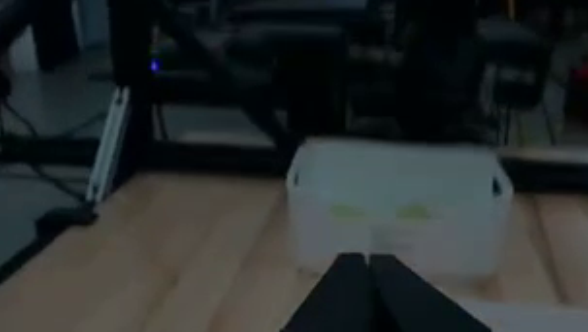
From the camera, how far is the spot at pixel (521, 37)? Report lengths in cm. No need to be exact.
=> About 56cm.
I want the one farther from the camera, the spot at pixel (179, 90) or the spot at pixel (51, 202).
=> The spot at pixel (179, 90).
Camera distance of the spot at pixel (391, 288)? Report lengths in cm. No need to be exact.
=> About 9cm.
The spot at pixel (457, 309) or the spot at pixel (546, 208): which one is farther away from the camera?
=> The spot at pixel (546, 208).
